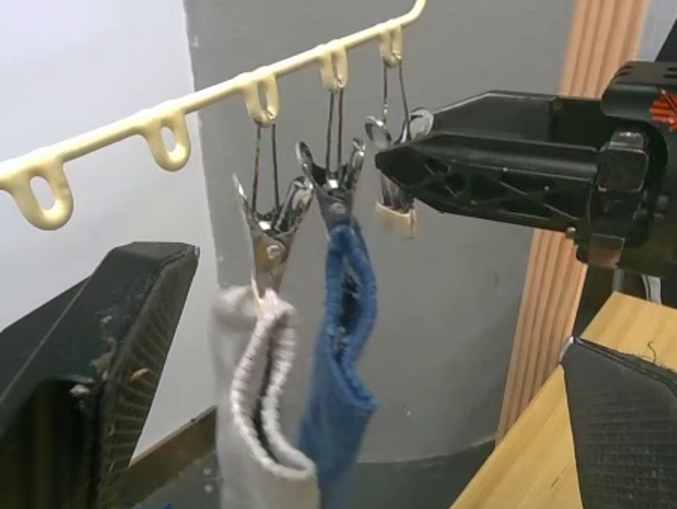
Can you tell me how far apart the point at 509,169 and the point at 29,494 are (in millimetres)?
138

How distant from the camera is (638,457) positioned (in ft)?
0.26

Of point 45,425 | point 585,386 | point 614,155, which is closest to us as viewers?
point 45,425

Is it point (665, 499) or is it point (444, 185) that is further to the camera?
point (444, 185)

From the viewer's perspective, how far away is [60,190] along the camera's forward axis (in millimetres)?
127

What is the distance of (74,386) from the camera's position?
0.207 feet

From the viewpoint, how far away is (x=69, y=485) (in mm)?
66

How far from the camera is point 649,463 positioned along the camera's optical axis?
78 mm

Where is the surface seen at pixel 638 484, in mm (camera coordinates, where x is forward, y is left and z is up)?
(79, -42, -32)

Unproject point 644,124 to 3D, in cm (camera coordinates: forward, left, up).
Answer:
(15.4, -8.0, 3.4)

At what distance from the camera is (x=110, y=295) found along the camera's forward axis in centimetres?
7.5

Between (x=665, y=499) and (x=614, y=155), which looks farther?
(x=614, y=155)

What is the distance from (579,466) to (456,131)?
0.12 m

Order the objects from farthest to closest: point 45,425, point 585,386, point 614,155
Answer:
point 614,155 > point 585,386 > point 45,425

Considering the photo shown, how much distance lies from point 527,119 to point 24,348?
16.1cm

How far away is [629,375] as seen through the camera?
87 millimetres

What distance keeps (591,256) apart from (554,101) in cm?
5.2

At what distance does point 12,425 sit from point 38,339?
1.1 centimetres

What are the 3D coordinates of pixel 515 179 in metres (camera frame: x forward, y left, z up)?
(0.162, -0.048, 0.020)

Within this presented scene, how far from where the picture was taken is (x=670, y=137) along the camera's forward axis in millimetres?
149

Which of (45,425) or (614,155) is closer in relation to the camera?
(45,425)

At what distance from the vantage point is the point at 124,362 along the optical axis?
0.222 feet
